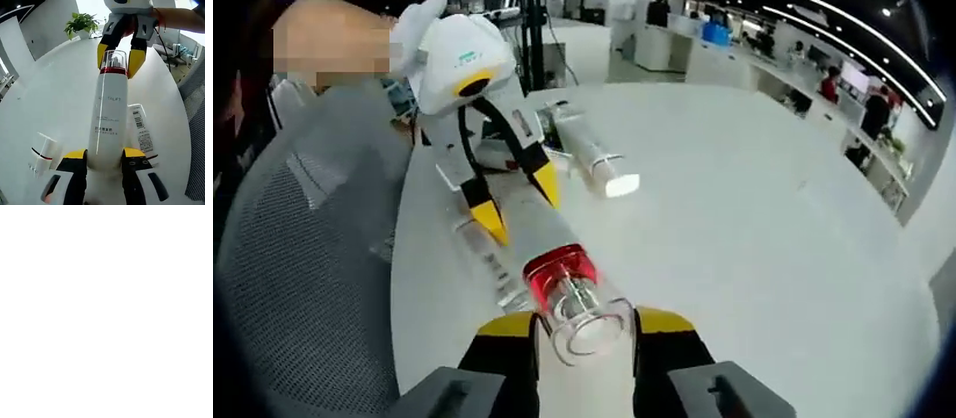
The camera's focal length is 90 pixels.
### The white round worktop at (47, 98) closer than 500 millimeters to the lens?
yes

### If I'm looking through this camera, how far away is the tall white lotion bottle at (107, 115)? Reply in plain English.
That's 95 millimeters.

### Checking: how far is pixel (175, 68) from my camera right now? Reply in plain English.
Close to 1318 millimeters.

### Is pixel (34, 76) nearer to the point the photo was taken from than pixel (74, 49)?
yes

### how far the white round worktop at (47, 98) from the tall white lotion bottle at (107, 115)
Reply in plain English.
Best guess: 214 millimeters.

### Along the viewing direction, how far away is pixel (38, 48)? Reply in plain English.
Estimated at 2015 millimeters.

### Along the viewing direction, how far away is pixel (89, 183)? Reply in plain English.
Somewhere near 88 millimeters.

